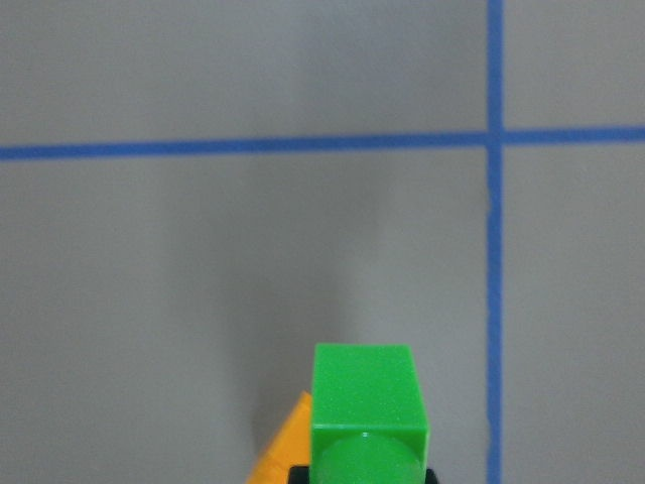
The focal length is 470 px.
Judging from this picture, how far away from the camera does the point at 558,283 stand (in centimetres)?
30.0

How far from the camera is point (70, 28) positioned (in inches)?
12.56

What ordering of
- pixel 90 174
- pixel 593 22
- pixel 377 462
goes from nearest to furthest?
pixel 377 462, pixel 593 22, pixel 90 174

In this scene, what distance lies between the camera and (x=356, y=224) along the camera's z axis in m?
0.310

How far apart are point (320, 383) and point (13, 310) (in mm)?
291

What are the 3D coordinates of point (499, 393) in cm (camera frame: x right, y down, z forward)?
(11.6, 10.1, 30.8)

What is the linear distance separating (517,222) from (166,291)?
0.790 feet

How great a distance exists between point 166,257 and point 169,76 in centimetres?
12.4

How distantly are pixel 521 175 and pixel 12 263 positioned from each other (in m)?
0.358

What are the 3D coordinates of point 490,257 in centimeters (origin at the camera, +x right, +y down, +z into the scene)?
(10.8, 1.1, 30.3)

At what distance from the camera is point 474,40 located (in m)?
0.294

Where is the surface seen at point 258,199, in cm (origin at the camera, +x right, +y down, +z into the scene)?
(-4.4, -2.8, 31.5)

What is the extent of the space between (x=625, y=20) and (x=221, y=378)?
34.9 centimetres

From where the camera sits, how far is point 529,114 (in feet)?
0.964

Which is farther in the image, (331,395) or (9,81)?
(9,81)

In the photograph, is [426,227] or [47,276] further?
[47,276]

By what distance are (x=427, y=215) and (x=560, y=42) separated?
0.438 ft

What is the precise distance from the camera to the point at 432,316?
0.309m

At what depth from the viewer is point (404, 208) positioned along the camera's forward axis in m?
0.306

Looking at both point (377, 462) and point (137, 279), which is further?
point (137, 279)

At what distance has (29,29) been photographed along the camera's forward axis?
1.056ft

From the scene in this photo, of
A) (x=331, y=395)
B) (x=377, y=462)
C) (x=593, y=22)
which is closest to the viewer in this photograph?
(x=377, y=462)

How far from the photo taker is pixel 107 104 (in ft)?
1.052
